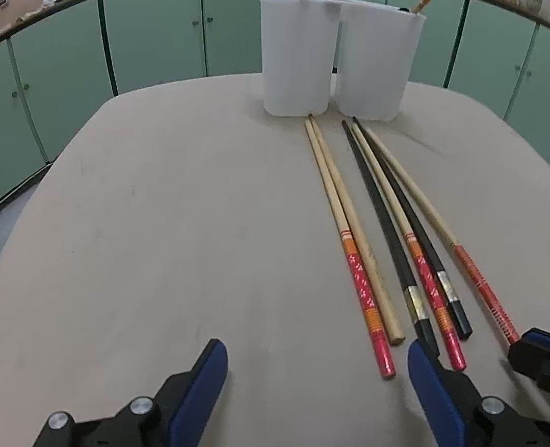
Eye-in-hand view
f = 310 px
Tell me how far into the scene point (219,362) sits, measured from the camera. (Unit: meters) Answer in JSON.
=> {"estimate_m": 0.110}
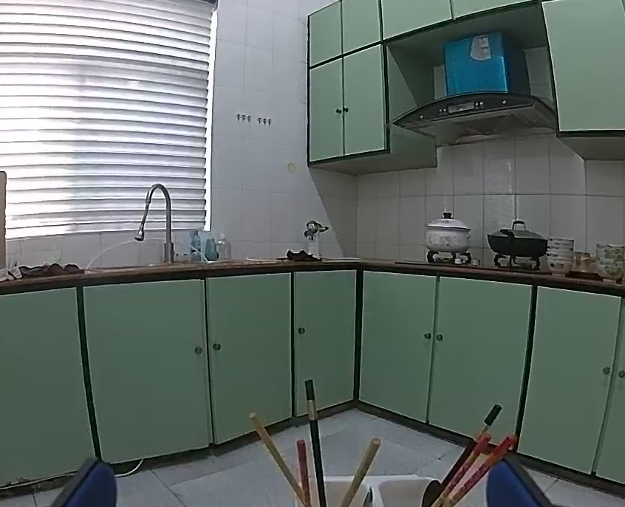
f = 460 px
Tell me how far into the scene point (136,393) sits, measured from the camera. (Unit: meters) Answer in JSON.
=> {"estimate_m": 1.541}
